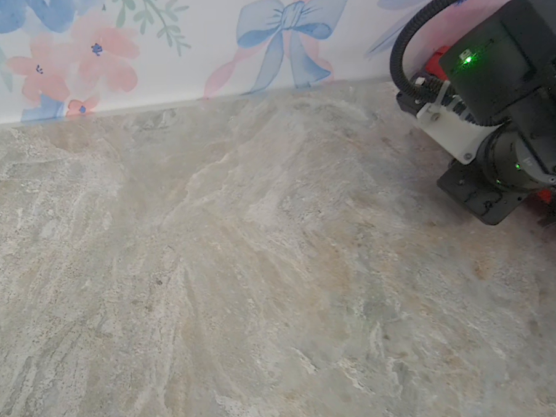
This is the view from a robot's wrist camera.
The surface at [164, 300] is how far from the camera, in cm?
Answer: Roughly 34.1 cm.
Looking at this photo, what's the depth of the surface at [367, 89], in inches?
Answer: 25.1 in, roughly.
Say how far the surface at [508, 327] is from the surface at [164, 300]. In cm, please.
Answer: They're about 31.3 cm apart.
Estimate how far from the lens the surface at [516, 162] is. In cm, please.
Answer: Estimated at 37.9 cm.
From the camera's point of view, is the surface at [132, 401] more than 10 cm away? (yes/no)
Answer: Yes.
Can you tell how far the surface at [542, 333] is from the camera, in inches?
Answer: It's about 17.6 in away.
